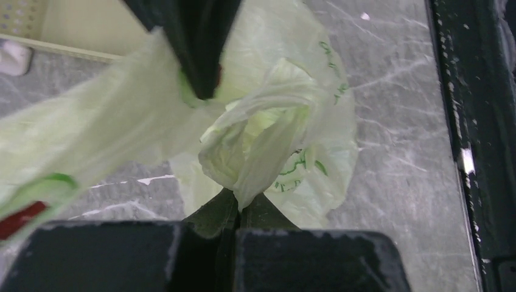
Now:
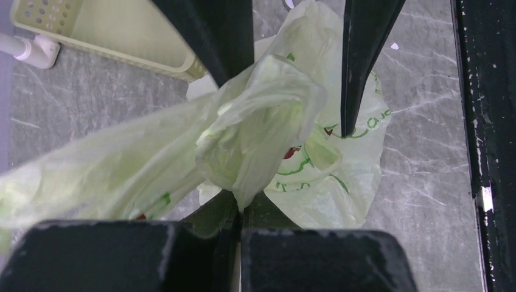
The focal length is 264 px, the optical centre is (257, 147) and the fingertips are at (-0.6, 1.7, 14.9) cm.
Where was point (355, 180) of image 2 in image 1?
[330, 158]
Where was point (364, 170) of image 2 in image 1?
[338, 148]
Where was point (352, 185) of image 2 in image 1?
[328, 164]
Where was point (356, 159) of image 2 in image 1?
[328, 137]
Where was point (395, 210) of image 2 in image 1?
[379, 181]
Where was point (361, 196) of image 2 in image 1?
[338, 174]
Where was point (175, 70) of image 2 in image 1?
[144, 60]
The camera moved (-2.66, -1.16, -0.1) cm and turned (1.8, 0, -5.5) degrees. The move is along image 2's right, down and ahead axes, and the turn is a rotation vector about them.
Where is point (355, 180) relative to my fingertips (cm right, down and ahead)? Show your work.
Same point in image 1: (330, 158)
Lens distortion: small
Without the rotation = (330, 158) rotated by (-1.8, 0, 5.5) degrees = (328, 173)
Parallax in x = 328 - 355 = -27 px
Pixels from centre = 328 - 257 = 71 px
Depth = (focal length * move right - pixels from centre * move ahead) / parallax = (264 * (-2.66) - 71 * (-0.1)) / (-27) = (-702.24 - (-7.1)) / (-27) = -695.14 / (-27) = 25.7 cm
Right of the camera = (x - centre x) * depth / focal length = (355 - 257) * 25.7 / 264 = 9.5 cm
Down from the camera = (y - centre y) * depth / focal length = (180 - 147) * 25.7 / 264 = 3.2 cm
From the fingertips = (right, down, depth) - fingertips = (9.5, 3.2, 25.7) - (-0.6, 1.7, 14.9) = (10.1, 1.5, 10.8) cm
If I closed now, would that point be between the fingertips? no
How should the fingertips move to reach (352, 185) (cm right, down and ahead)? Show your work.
Same point in image 1: (328, 164)
Lens distortion: small
Without the rotation = (328, 164) rotated by (-1.8, 0, 5.5) degrees = (326, 179)
Parallax in x = 326 - 352 = -26 px
Pixels from centre = 326 - 257 = 69 px
Depth = (focal length * move right - pixels from centre * move ahead) / parallax = (264 * (-2.66) - 69 * (-0.1)) / (-26) = (-702.24 - (-6.9)) / (-26) = -695.34 / (-26) = 26.7 cm
Right of the camera = (x - centre x) * depth / focal length = (352 - 257) * 26.7 / 264 = 9.6 cm
Down from the camera = (y - centre y) * depth / focal length = (185 - 147) * 26.7 / 264 = 3.8 cm
From the fingertips = (right, down, depth) - fingertips = (9.6, 3.8, 26.7) - (-0.6, 1.7, 14.9) = (10.2, 2.1, 11.8) cm
If I closed now, would that point be between the fingertips? no
